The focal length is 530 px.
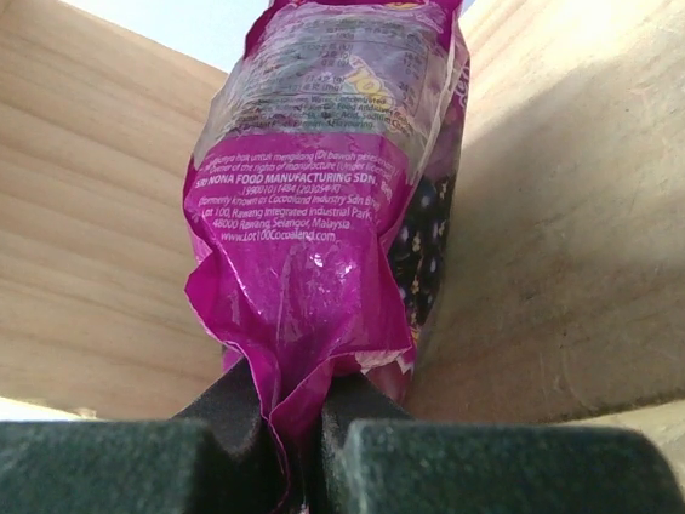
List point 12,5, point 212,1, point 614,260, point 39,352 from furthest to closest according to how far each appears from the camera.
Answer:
point 212,1, point 12,5, point 39,352, point 614,260

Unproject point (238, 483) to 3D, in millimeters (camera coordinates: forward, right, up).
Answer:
(47, -10, -21)

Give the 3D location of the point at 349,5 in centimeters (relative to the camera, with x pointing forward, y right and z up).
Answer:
(12.3, 0.1, 5.8)

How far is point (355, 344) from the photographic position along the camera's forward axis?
89 millimetres

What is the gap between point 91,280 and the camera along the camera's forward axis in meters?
0.210

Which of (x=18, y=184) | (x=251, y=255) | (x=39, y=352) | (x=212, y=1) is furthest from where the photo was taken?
(x=212, y=1)

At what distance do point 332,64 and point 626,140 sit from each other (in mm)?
83

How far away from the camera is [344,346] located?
0.289 ft

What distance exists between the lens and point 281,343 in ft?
0.290

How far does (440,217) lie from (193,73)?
199mm

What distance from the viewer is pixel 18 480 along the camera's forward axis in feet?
0.099

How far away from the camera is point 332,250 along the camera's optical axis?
3.65 inches

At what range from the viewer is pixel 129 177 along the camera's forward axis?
0.777ft

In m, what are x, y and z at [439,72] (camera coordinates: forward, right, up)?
(0.122, 0.021, 0.041)

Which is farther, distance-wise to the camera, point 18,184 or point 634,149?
point 18,184

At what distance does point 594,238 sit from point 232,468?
0.411ft

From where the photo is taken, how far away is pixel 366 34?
0.385ft

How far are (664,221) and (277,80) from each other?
9.3cm

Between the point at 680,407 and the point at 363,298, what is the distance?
2.87 inches

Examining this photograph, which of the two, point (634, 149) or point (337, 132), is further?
point (634, 149)

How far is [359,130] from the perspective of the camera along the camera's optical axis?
0.335 feet

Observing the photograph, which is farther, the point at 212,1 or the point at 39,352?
the point at 212,1

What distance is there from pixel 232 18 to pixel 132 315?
39.5 centimetres
